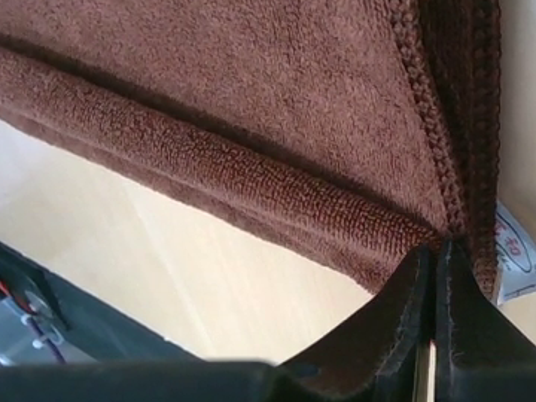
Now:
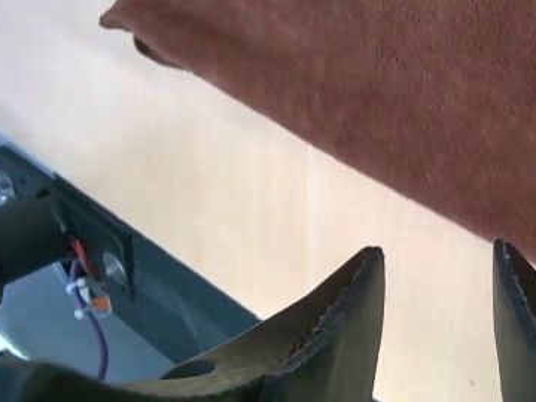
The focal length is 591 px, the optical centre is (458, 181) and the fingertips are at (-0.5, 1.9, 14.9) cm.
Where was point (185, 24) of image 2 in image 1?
out of view
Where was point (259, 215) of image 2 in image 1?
[119, 247]
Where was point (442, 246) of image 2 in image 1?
[270, 267]
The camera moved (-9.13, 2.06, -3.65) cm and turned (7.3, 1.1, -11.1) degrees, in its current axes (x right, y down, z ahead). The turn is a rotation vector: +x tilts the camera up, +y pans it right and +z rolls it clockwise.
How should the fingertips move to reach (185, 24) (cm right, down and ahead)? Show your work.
In image 1: out of view, so can't triangulate
Depth by eye ≈ 29.6 cm
Right of the camera = (x - centre x) × depth / focal length = (185 - 458) × 29.6 / 591 = -13.7 cm
Down from the camera = (y - centre y) × depth / focal length = (24 - 181) × 29.6 / 591 = -7.9 cm
Offset = (right, down, depth) - fingertips = (-13.7, -7.9, 29.6) - (-0.5, 1.9, 14.9) = (-13.2, -9.8, 14.7) cm
If I closed now, would that point be between the fingertips? no
